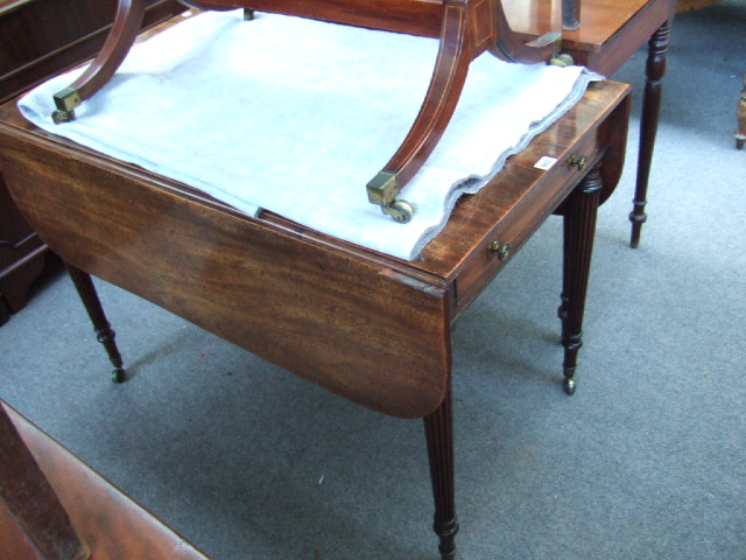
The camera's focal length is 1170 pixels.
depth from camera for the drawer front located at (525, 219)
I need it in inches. 78.4 in
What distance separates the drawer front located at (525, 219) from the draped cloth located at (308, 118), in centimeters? 42.1 cm
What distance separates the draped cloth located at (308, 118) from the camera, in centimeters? 206.3 cm
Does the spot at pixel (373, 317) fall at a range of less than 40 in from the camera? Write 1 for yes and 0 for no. 0
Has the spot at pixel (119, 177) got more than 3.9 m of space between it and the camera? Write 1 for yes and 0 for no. 0
